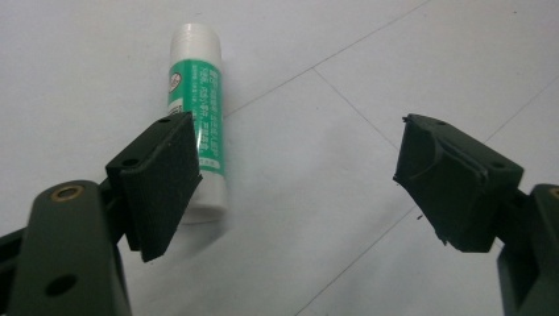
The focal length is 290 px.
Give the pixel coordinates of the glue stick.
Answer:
(197, 112)

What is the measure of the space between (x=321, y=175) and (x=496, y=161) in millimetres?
75

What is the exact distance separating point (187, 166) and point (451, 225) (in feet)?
0.267

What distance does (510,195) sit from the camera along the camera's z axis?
71 mm

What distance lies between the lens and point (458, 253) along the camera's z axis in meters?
0.126

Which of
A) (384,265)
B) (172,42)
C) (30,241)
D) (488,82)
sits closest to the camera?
(30,241)

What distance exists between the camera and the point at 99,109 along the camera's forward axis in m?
0.147

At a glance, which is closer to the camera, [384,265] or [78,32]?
[384,265]

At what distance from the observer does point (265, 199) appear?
0.432 ft

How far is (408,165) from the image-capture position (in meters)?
0.100

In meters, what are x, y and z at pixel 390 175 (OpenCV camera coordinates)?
(0.055, 0.009, 0.141)

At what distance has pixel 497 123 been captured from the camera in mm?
159

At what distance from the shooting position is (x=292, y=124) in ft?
0.492

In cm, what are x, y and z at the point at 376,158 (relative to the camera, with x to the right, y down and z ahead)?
(4.9, 0.0, 14.4)

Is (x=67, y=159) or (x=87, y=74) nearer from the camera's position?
(x=67, y=159)

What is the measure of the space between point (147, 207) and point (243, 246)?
5.9 centimetres

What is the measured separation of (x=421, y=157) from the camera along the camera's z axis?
92mm

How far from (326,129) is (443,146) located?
7.2cm
